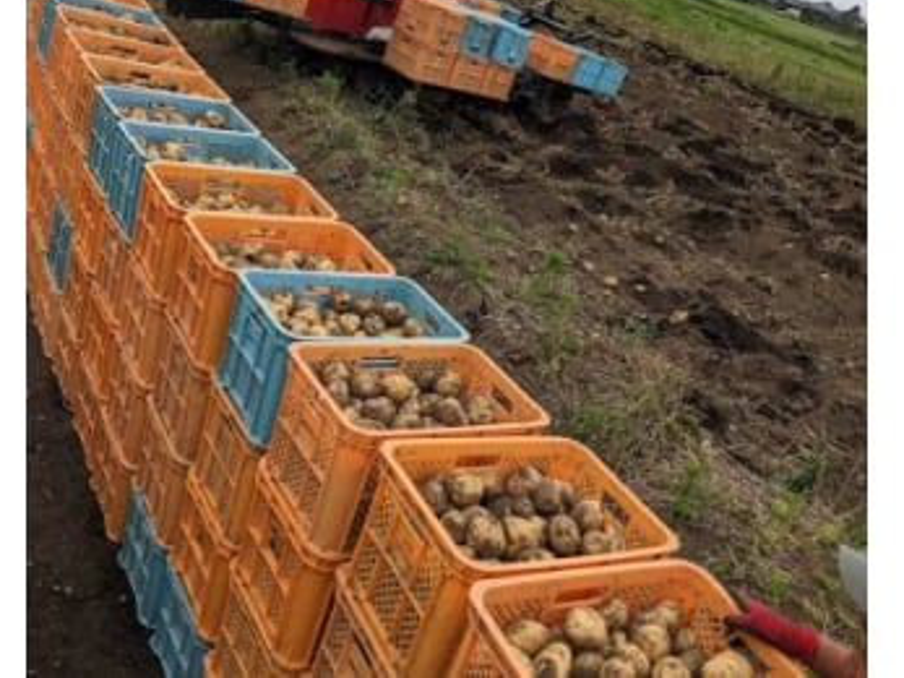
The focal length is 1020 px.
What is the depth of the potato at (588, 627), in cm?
226.4
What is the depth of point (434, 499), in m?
2.59
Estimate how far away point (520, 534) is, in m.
2.56
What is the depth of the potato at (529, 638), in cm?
220.1
